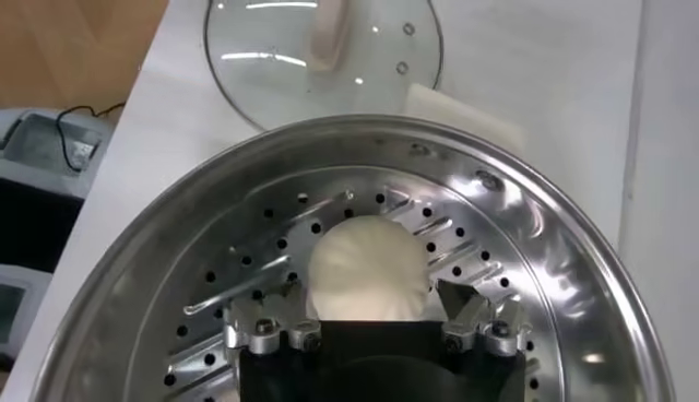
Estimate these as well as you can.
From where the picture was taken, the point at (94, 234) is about 36.2 cm away.
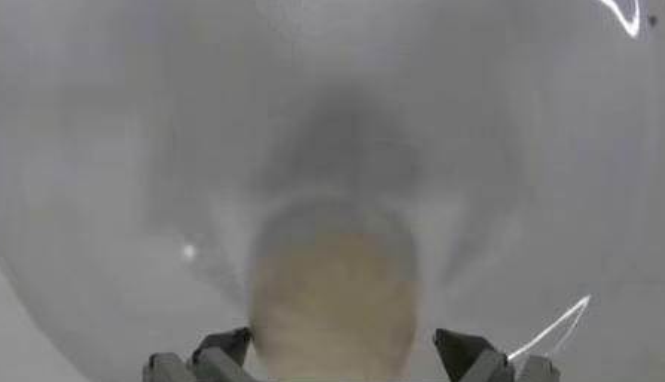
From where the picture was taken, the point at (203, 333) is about 24.0 cm away.
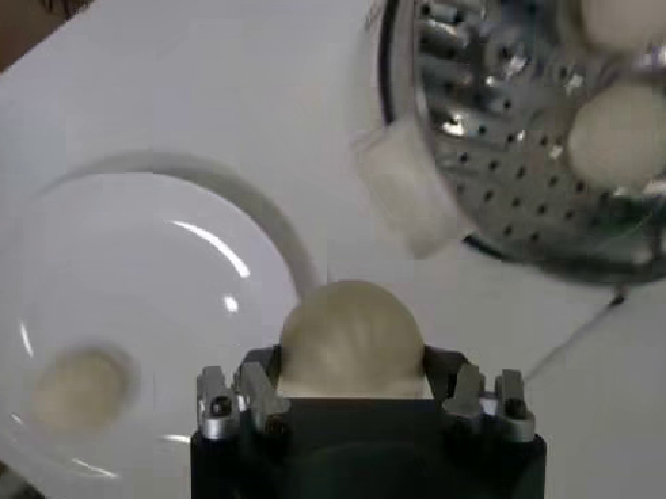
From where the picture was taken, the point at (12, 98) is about 40.5 cm away.
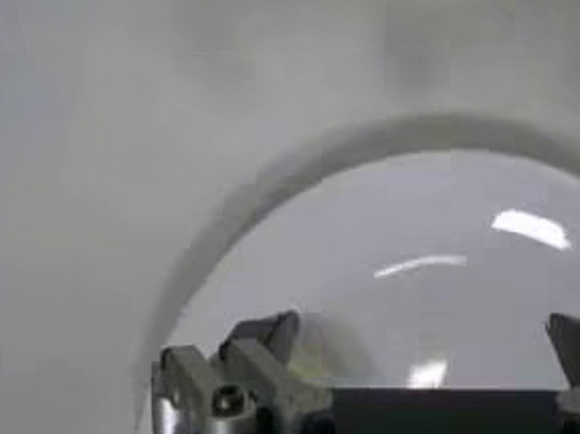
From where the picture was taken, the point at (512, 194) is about 34.6 cm away.
